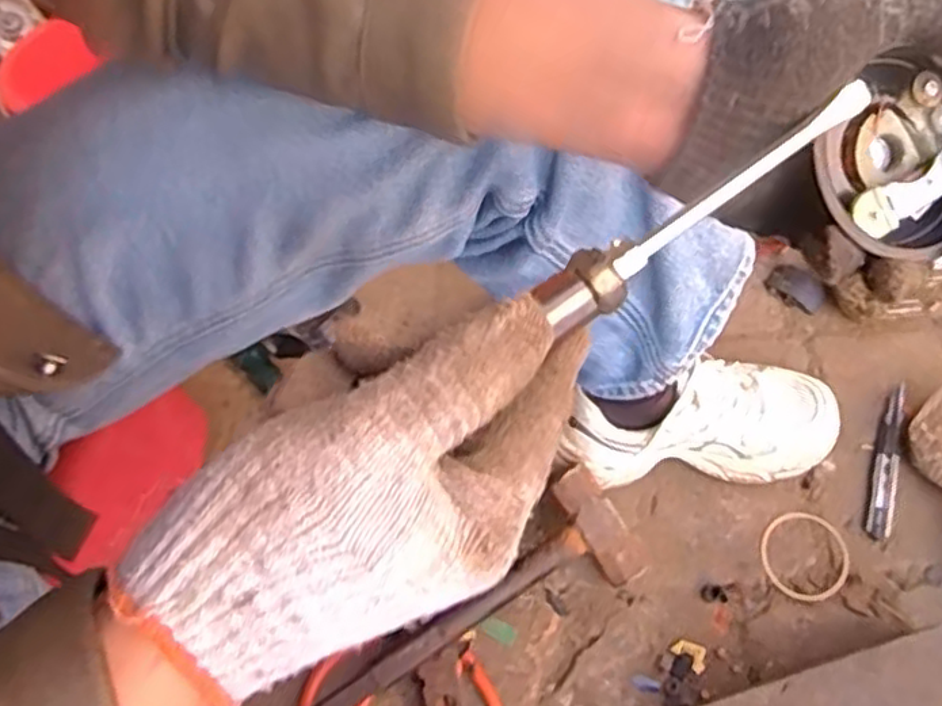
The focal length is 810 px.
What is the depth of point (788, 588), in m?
0.675
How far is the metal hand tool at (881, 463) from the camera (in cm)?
71.2
